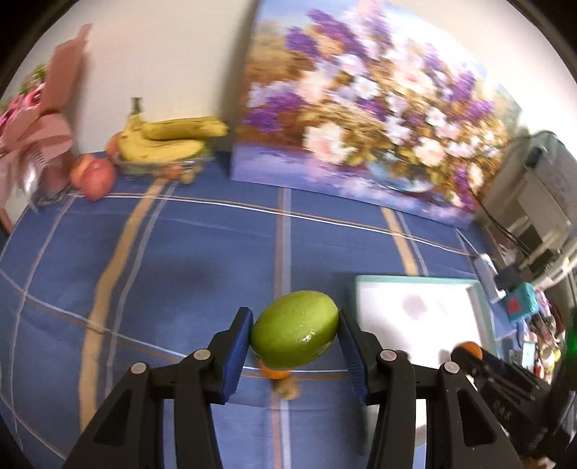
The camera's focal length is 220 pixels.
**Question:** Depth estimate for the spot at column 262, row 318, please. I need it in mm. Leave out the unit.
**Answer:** 102

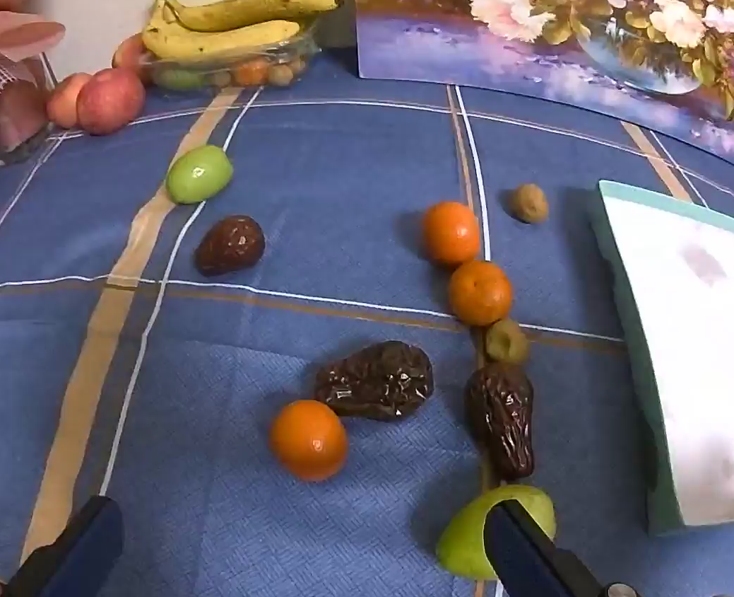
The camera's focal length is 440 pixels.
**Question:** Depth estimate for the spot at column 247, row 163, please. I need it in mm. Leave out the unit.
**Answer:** 325

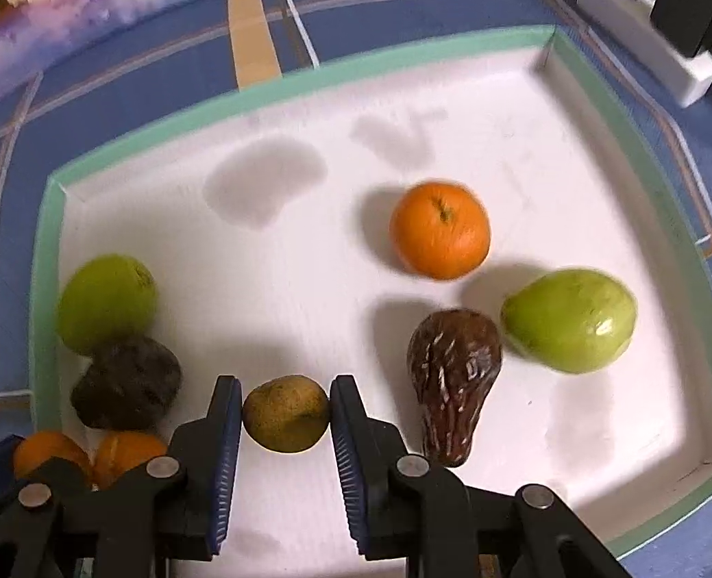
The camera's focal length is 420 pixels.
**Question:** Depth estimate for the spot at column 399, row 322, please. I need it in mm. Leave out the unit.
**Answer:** 167

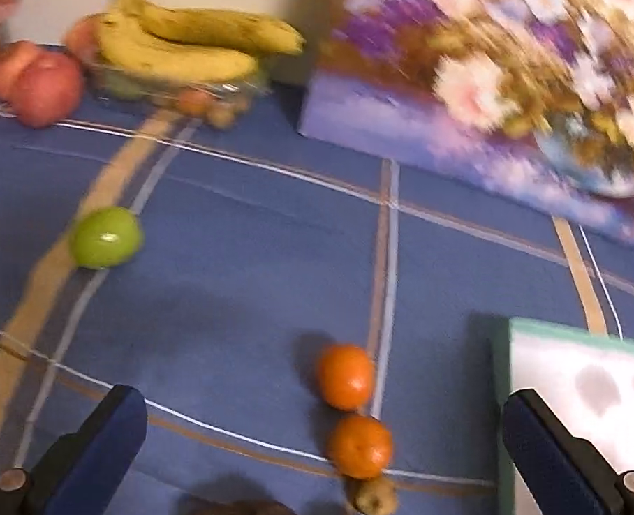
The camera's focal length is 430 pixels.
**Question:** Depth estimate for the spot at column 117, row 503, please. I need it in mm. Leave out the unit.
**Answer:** 184

